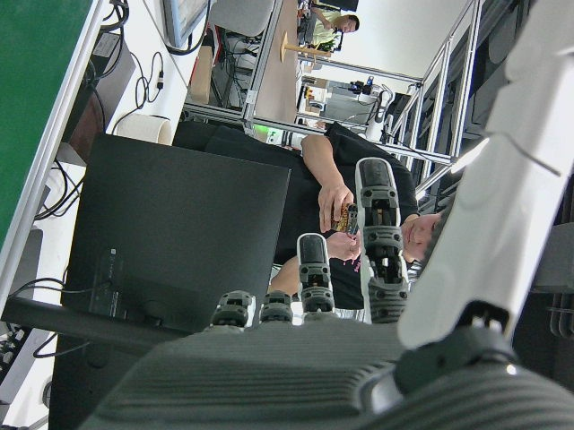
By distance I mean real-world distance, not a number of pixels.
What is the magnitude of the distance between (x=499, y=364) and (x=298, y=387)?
3.6 cm

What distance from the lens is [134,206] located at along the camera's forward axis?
64.2cm

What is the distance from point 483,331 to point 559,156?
0.117 feet

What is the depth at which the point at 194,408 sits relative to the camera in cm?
7.7

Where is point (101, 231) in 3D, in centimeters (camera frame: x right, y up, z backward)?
(-29.1, -2.2, -64.9)

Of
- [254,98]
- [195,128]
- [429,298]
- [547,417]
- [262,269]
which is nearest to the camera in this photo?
[547,417]

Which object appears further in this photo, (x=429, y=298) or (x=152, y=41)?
(x=152, y=41)

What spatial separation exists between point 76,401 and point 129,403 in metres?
0.72

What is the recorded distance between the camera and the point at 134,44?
0.91 meters

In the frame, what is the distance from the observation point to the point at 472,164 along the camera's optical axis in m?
0.09

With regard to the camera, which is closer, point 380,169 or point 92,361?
point 380,169

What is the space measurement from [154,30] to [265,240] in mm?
669

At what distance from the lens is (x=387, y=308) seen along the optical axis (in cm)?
17.0

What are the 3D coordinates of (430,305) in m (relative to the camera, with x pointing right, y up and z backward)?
(0.029, -0.018, -0.085)

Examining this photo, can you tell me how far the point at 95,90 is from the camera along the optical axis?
26.40 inches

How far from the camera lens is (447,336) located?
7.8cm

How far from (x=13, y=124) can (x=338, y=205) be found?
92.7cm

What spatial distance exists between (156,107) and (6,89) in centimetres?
90.4

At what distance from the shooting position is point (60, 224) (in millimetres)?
784

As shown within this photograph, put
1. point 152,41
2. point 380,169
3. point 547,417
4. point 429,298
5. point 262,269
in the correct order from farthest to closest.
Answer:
point 152,41
point 262,269
point 380,169
point 429,298
point 547,417

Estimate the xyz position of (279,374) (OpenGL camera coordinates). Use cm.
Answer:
(-0.2, -3.1, -8.3)

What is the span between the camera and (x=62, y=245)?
80.6cm

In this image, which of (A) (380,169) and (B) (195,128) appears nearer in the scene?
(A) (380,169)
